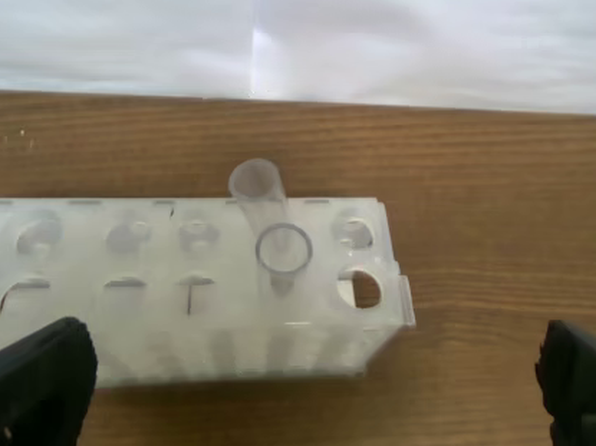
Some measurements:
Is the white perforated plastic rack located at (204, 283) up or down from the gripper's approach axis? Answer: The gripper should go down.
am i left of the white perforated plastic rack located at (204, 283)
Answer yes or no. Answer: no
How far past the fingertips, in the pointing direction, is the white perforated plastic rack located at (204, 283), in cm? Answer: Around 6.8 cm forward.
